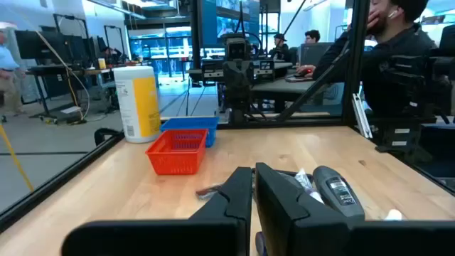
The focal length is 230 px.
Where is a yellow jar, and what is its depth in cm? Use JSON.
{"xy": [137, 101], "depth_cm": 63.5}
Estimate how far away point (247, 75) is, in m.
0.56
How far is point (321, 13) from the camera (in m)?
3.87
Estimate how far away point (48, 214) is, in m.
0.39
